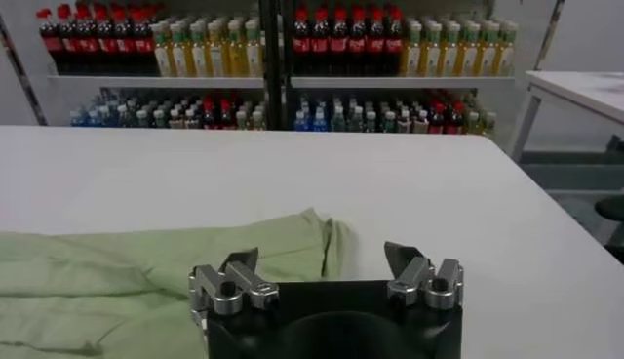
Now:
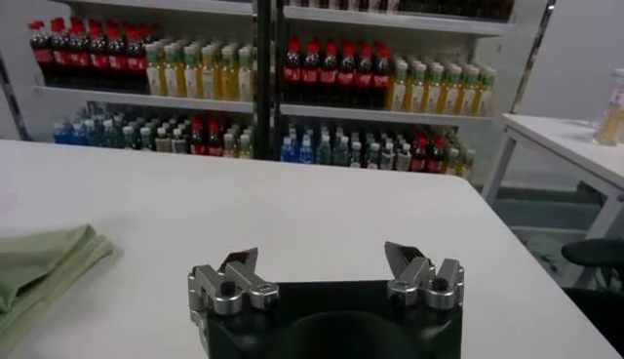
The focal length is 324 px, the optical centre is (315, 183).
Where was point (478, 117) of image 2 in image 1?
[498, 77]
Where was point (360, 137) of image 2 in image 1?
[374, 106]
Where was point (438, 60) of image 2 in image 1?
[454, 19]
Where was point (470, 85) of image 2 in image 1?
[490, 43]
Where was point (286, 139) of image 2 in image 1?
[298, 114]
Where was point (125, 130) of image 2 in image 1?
[139, 114]
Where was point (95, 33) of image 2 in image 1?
[100, 17]
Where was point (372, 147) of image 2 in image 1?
[388, 116]
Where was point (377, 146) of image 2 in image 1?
[393, 115]
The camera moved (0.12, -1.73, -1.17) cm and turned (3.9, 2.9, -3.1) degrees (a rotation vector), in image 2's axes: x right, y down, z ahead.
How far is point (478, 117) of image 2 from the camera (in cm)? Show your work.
In image 1: (498, 77)
Lens distortion: small
Without the rotation = (498, 77) rotated by (-3.9, -2.9, 3.1) degrees = (478, 112)
Disparity in y = 112 - 117 = -5 px, too small to triangulate
Depth ~ 132.2 cm
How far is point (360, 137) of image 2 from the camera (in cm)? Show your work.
In image 1: (374, 106)
Lens distortion: small
Without the rotation = (374, 106) rotated by (-3.9, -2.9, 3.1) degrees = (360, 132)
Disparity in y = 132 - 137 = -5 px, too small to triangulate
Depth ~ 152.9 cm
